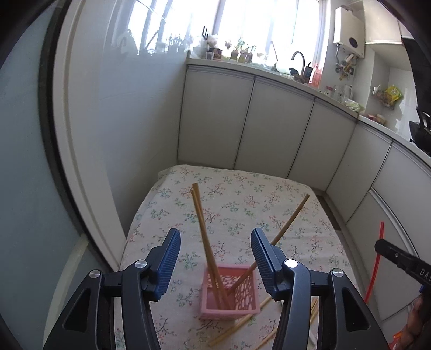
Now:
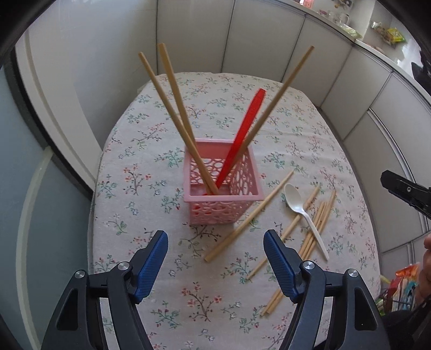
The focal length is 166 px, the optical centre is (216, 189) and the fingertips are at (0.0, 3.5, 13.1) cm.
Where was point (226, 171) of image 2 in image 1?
[234, 286]
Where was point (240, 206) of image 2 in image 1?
[241, 315]
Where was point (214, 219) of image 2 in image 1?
[220, 317]
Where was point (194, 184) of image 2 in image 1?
[206, 287]
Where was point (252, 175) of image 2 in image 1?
[253, 292]
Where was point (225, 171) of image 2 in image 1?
[233, 286]
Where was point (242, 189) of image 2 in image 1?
[244, 299]
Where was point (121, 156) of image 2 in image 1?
[143, 250]
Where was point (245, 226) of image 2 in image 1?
[244, 322]
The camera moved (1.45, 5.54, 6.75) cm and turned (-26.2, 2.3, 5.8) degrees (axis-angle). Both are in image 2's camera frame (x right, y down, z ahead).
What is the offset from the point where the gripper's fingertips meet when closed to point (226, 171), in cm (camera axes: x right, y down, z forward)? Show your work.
Same point in image 1: (234, 286)
Lens distortion: too large to triangulate
Estimated depth ≈ 20.1 cm
Right of the camera = (x - centre x) · depth / focal length = (226 - 216) · 20.1 / 166 = 1.2 cm
Down from the camera = (y - centre y) · depth / focal length = (171 - 189) · 20.1 / 166 = -2.2 cm
From the fingertips = (right, down, depth) - fingertips = (1.2, -2.2, 20.1) - (0.0, 3.5, 13.1) = (1.2, -5.7, 7.0) cm
Would the fingertips close on that exact spot? no
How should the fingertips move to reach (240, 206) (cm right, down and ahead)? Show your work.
Same point in image 1: (241, 315)
Lens distortion: too large to triangulate
Estimated depth ≈ 17.9 cm
Right of the camera = (x - centre x) · depth / focal length = (240 - 216) · 17.9 / 166 = 2.6 cm
Down from the camera = (y - centre y) · depth / focal length = (206 - 189) · 17.9 / 166 = 1.8 cm
From the fingertips = (right, down, depth) - fingertips = (2.6, 1.8, 17.9) - (0.0, 3.5, 13.1) = (2.6, -1.7, 4.8) cm
Would the fingertips close on that exact spot? no
